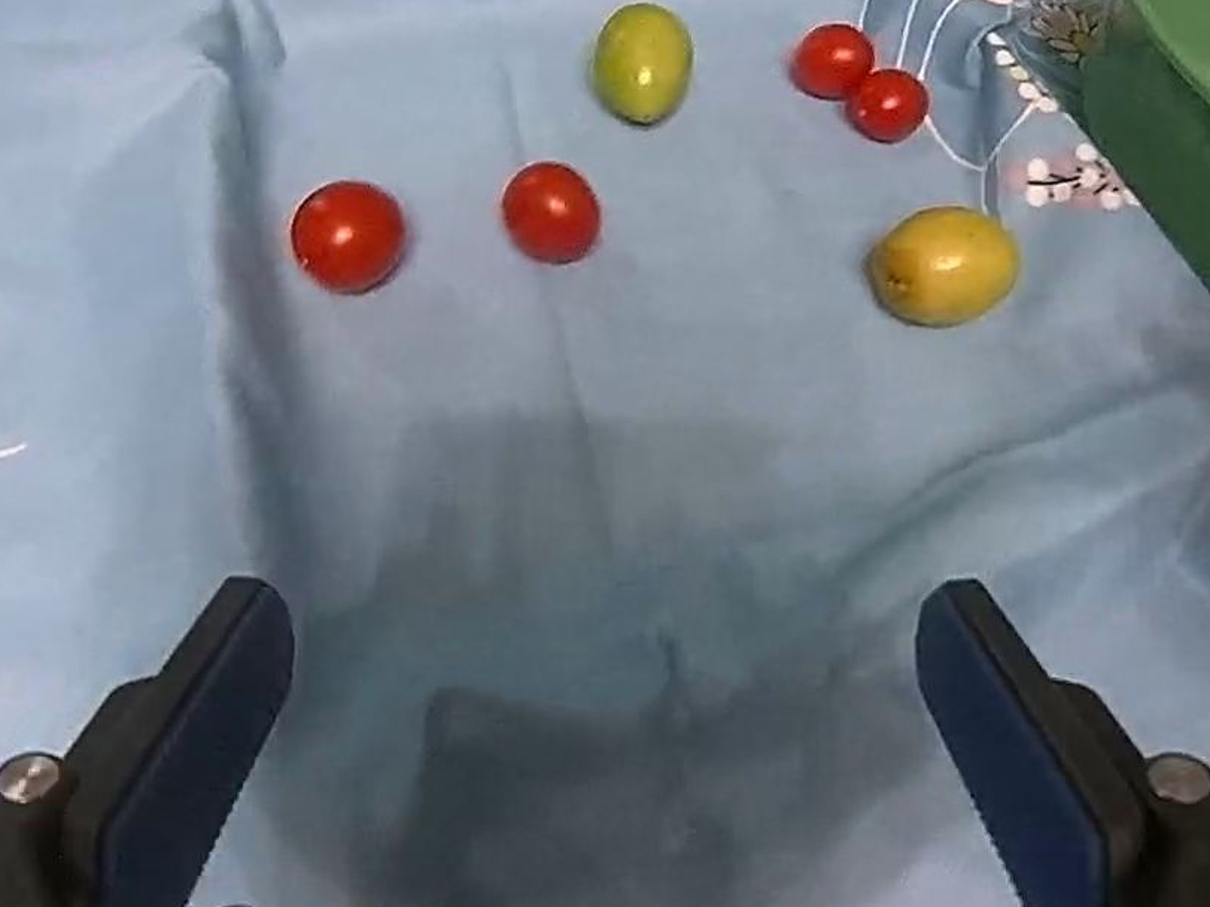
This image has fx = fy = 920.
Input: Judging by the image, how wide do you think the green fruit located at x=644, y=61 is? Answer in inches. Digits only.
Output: 1.3
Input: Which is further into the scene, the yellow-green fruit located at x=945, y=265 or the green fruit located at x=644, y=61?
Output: green fruit
